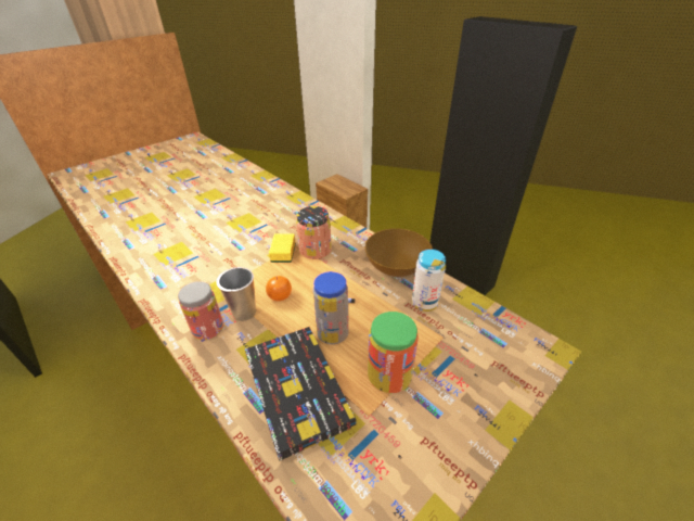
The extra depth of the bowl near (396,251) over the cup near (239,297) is 23 cm.
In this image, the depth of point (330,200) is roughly 217 cm.
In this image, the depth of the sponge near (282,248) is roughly 100 cm.
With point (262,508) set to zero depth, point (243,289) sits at -57 cm.
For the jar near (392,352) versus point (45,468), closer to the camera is the jar near (392,352).
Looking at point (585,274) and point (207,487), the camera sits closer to point (207,487).
